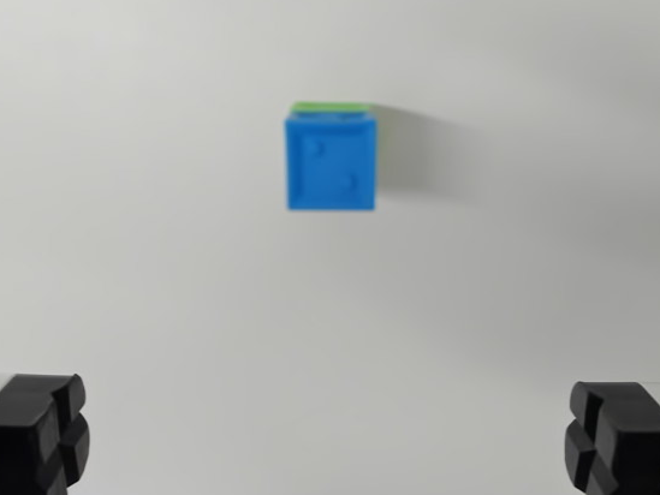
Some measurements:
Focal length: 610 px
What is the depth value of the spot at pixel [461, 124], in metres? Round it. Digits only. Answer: 0.44
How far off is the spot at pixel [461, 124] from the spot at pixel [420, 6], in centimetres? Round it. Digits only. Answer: 9
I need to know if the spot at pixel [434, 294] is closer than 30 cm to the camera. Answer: no
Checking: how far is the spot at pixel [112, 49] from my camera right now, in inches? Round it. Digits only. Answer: 17
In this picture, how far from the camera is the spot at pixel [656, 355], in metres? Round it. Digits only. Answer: 0.49
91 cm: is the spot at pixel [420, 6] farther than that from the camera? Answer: no
